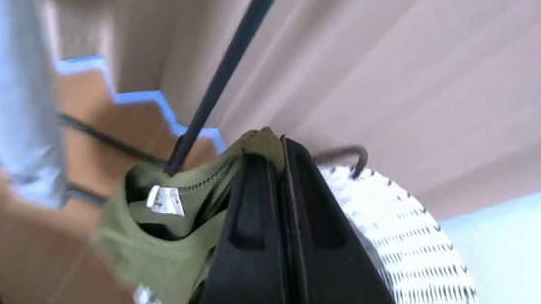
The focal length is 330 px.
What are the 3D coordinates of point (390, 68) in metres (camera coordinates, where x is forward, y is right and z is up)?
(0.690, 0.247, 0.171)

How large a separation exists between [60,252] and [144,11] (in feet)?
1.732

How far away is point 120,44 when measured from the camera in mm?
741

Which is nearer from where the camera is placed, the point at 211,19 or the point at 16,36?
the point at 16,36

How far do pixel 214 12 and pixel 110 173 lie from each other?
1.449ft

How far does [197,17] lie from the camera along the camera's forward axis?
678 millimetres

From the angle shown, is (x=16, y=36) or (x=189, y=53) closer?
(x=16, y=36)

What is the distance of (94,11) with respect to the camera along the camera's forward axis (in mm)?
688

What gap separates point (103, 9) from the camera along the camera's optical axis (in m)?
0.679

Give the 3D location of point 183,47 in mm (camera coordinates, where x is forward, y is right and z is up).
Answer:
(751, -200, 241)

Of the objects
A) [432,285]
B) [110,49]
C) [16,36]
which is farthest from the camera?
[110,49]

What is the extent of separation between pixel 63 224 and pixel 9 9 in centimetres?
50.8

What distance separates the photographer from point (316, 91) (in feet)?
2.524

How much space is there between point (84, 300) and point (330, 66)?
70.4cm

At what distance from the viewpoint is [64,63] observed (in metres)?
0.835

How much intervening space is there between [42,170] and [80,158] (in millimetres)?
297

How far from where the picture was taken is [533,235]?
0.697m

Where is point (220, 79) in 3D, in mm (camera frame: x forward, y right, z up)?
(419, -63, 92)

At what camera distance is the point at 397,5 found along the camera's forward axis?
0.578m

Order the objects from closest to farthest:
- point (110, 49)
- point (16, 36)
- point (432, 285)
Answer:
point (16, 36)
point (432, 285)
point (110, 49)

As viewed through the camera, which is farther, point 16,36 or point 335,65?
point 335,65

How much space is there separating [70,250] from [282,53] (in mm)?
610

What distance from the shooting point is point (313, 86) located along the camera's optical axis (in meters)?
0.761
